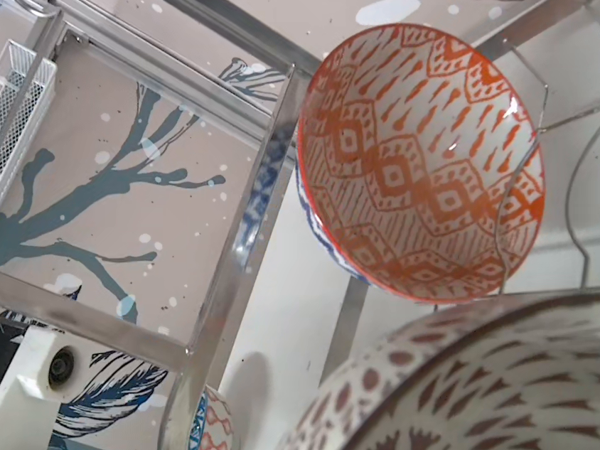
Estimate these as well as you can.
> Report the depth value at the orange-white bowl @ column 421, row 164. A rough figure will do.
About 26 cm from the camera.
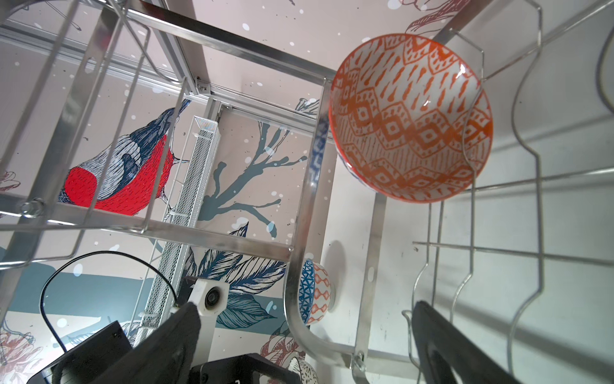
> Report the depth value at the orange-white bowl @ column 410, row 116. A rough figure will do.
About 19 cm from the camera.
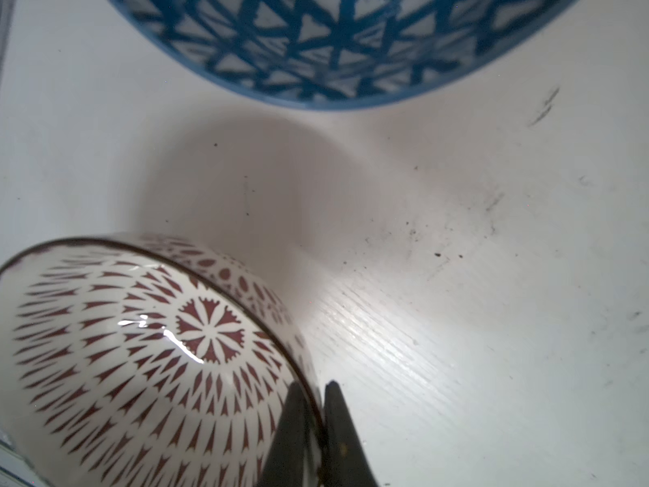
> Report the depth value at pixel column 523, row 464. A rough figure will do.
About 15 cm from the camera.
